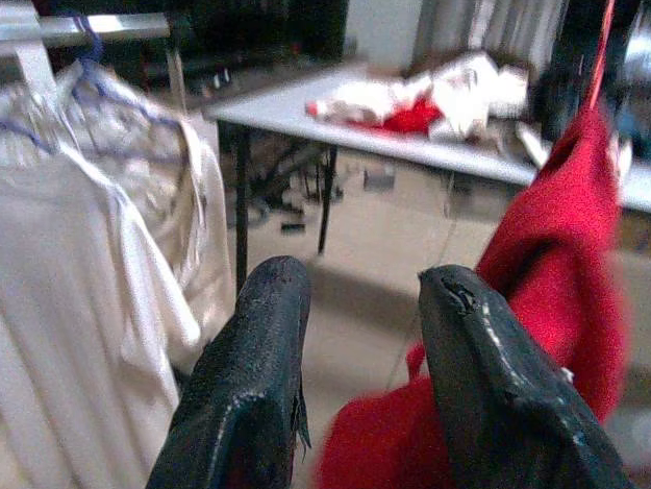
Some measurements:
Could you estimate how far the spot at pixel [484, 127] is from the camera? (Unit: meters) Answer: Estimated at 0.856 meters.
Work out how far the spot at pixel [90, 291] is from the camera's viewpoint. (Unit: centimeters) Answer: Around 53.2 centimeters.
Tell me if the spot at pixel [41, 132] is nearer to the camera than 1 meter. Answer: yes
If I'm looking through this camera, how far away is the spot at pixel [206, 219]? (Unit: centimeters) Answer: It's 69.1 centimeters away.
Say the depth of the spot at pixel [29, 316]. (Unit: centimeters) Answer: The depth is 58.8 centimeters.
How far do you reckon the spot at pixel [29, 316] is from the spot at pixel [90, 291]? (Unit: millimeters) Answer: Around 136 millimeters.
